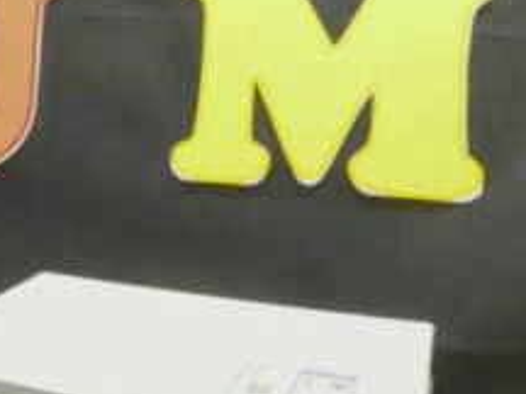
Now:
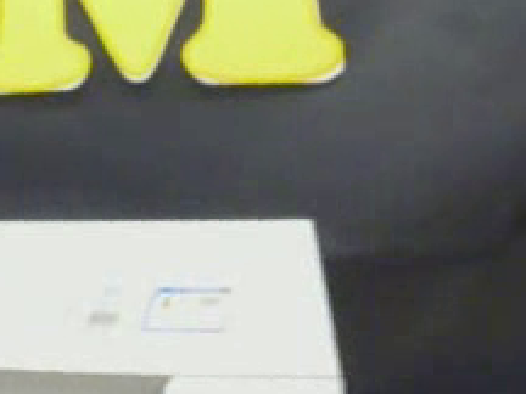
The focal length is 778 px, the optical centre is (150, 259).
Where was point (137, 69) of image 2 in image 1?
[309, 174]
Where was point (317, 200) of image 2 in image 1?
[448, 300]
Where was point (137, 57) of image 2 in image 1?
[310, 164]
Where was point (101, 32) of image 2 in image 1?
[281, 139]
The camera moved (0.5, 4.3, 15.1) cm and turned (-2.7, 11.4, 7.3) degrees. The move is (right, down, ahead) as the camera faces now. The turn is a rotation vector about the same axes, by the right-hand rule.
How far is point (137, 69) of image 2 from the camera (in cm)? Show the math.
Match in image 1: (309, 174)
Lens distortion: too large to triangulate
Depth by eye ≈ 74.6 cm
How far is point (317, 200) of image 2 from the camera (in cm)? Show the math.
Match in image 1: (448, 300)
Lens distortion: too large to triangulate
Depth by eye ≈ 73.8 cm
